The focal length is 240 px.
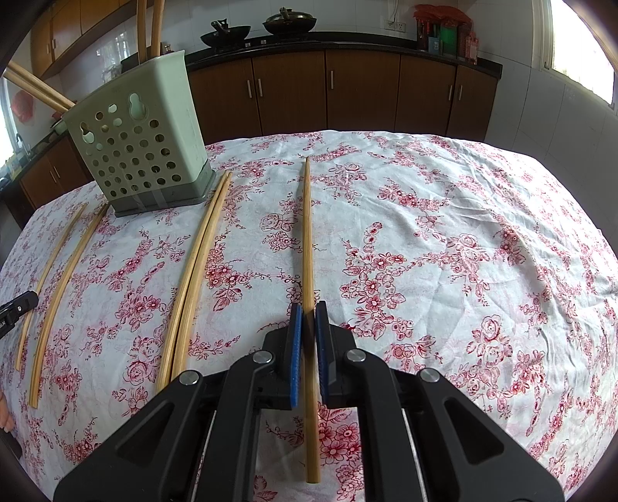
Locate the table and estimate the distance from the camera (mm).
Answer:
(502, 232), 160 mm

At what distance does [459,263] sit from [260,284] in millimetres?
141

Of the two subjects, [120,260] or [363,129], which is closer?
[120,260]

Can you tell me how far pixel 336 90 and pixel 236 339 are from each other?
134.4 centimetres

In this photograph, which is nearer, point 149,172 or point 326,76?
point 149,172

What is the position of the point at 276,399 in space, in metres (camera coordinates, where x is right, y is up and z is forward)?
(-0.010, -0.047, 0.065)

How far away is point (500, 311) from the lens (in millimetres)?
119

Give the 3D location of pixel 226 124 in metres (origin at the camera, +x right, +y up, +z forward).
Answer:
(-0.475, 0.730, 1.182)

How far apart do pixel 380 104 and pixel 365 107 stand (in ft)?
0.300

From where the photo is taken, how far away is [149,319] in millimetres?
132

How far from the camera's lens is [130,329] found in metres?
0.125

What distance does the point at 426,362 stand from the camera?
0.108 metres

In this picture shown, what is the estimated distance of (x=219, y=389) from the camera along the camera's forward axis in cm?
6.8

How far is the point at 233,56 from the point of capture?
0.881 m

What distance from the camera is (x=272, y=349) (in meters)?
0.088

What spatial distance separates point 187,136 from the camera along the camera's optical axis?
0.174 meters

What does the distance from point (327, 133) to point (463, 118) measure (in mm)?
1484

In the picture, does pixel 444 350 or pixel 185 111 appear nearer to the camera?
pixel 444 350
